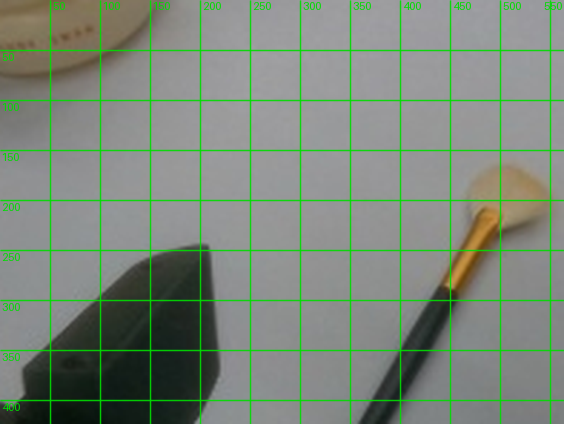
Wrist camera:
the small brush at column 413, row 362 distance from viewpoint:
18.4 cm
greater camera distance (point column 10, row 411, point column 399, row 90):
point column 399, row 90
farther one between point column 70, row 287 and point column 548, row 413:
point column 70, row 287
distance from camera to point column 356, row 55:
27.6 cm
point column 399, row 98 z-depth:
25.6 cm
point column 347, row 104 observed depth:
25.8 cm
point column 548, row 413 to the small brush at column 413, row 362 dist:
4.2 cm
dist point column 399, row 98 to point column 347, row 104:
2.2 cm
